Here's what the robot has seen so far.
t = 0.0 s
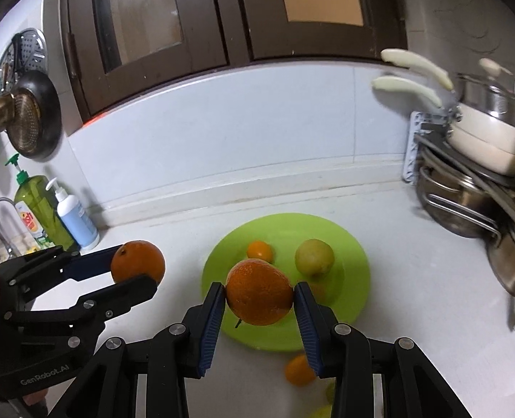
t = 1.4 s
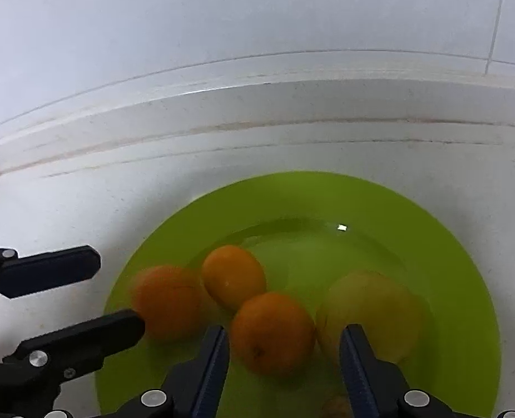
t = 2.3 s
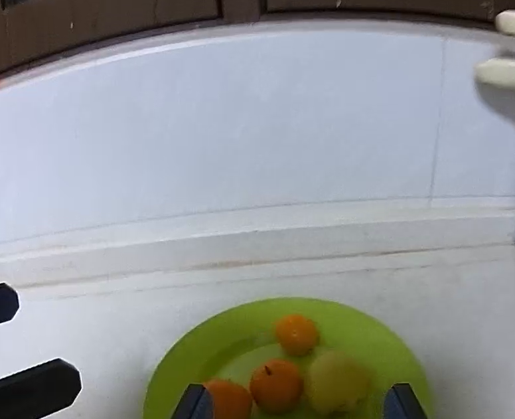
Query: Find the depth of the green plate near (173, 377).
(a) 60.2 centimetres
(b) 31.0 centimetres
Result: b
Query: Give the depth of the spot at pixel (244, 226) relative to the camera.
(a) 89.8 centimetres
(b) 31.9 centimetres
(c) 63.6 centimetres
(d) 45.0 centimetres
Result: d
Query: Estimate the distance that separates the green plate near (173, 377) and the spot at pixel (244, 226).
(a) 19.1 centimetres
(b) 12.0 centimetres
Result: a
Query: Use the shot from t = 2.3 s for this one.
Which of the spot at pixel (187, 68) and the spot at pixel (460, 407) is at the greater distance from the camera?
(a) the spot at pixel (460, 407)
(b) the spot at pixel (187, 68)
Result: b
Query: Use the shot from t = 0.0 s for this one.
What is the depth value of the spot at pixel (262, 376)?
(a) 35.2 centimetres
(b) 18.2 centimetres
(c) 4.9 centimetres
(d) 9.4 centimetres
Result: b
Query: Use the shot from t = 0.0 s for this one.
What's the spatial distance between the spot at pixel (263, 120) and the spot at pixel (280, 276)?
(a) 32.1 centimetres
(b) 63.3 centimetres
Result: a
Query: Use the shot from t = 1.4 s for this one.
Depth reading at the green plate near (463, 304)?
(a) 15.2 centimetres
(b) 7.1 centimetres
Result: a
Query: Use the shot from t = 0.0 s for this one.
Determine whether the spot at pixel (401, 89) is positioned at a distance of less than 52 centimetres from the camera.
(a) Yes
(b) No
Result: a
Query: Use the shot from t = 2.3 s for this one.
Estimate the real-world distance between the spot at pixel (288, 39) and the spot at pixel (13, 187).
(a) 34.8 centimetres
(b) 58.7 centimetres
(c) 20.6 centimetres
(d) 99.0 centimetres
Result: a
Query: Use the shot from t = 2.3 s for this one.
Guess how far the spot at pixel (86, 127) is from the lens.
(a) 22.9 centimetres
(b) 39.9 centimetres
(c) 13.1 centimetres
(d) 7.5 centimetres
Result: b
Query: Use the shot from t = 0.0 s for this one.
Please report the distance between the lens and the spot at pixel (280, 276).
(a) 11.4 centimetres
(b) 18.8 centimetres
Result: a
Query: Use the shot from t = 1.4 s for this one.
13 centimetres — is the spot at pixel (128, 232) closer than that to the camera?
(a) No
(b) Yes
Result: a
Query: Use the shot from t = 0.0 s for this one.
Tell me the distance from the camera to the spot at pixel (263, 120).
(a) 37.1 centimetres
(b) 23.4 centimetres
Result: a
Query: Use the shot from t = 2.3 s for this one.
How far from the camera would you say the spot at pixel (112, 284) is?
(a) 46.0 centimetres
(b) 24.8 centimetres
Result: a
